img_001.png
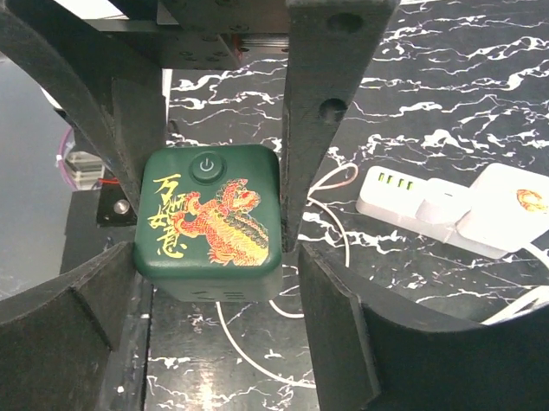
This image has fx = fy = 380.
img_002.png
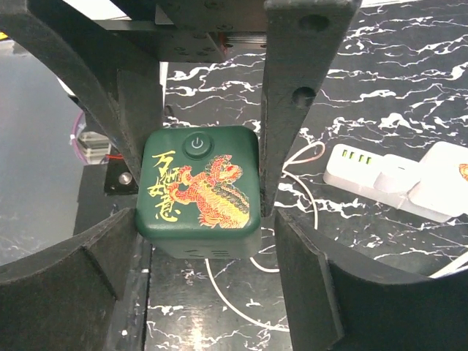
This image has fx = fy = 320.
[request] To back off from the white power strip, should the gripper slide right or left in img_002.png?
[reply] left
